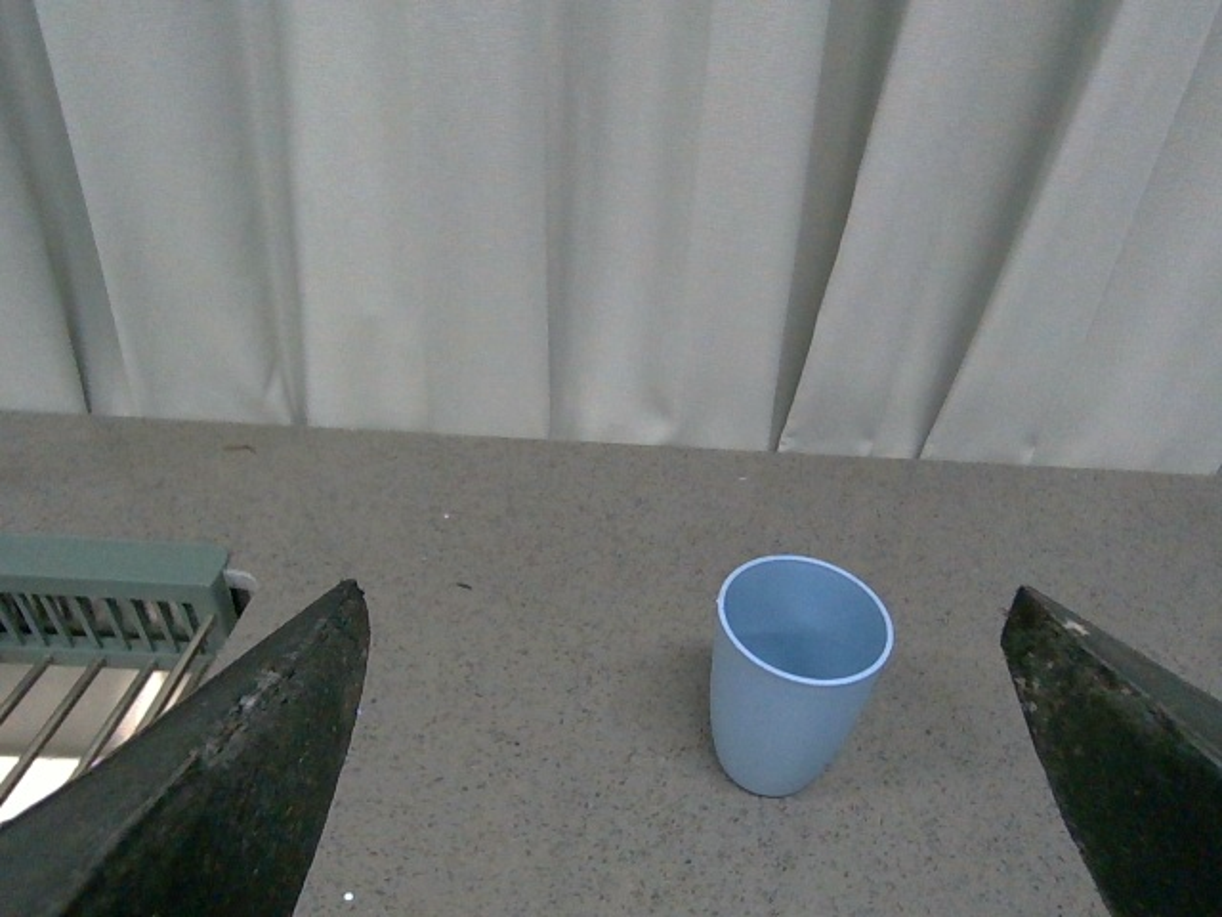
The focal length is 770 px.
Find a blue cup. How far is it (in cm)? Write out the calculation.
Position in the image: (804, 640)
Edges: (788, 794), (811, 558)
Apparent size = √((811 − 788)² + (794 − 558)²) = 237 px
Real size ≈ 11.7 cm
Distance from the camera = focal length × real size ÷ apparent size = 770 × 11.7 ÷ 237 = 38.0 cm
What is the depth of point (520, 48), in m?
0.487
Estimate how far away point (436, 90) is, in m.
0.501
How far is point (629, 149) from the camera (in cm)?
52.7
